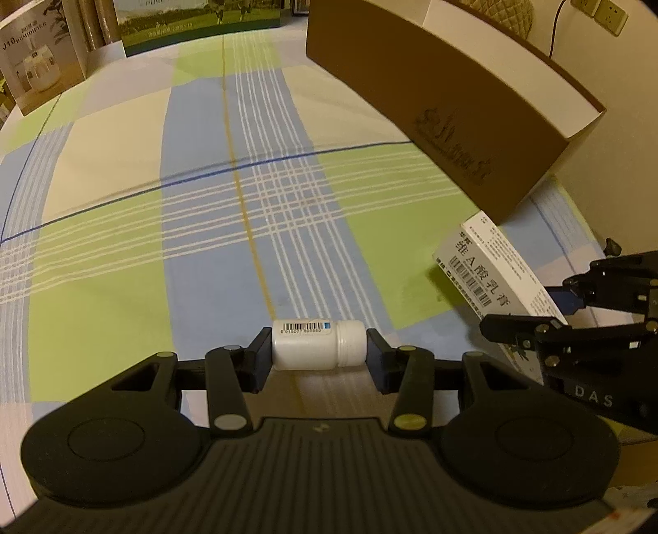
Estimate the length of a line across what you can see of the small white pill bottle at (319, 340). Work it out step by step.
Actual size ≈ 2.4 cm
Edge pixels: (319, 319), (319, 370)
Apparent size = 370 - 319 = 51 px
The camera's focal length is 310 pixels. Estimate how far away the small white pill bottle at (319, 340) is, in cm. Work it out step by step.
Depth = focal length · actual size / apparent size = 310 · 2.4 / 51 = 14.6 cm
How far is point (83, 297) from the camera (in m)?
0.185
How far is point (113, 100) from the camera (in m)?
0.292
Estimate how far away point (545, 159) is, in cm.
17.3
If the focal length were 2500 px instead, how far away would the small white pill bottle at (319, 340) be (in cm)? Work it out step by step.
Depth = focal length · actual size / apparent size = 2500 · 2.4 / 51 = 117.6 cm
